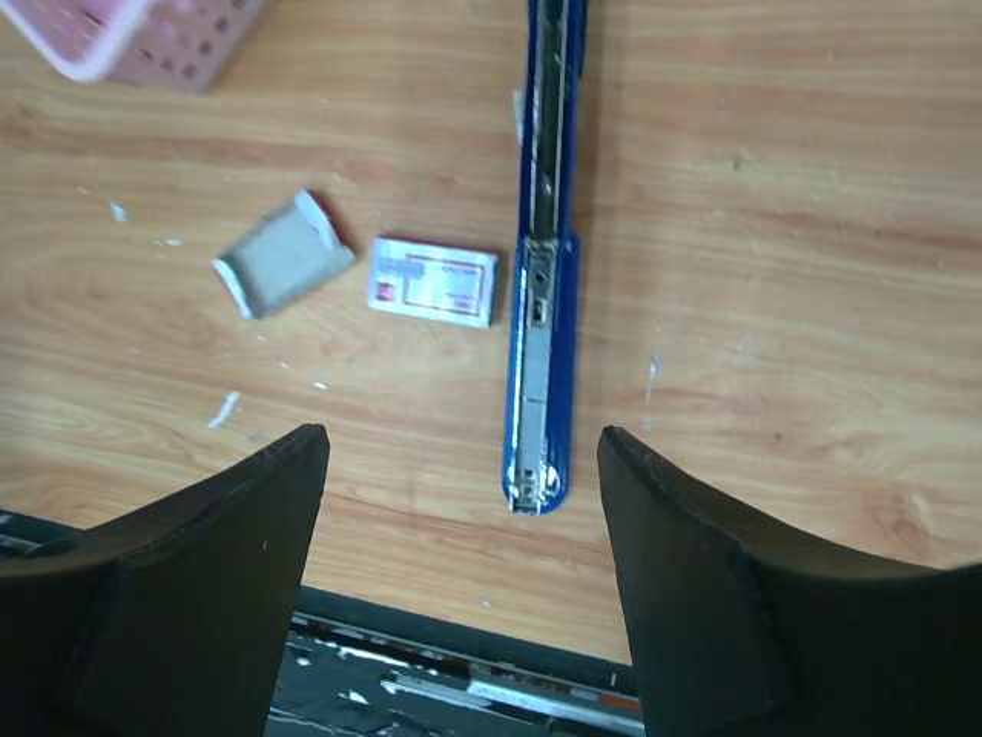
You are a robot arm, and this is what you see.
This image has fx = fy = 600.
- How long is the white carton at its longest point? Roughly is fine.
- Roughly 7 cm
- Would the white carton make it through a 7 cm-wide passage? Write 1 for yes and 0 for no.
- 1
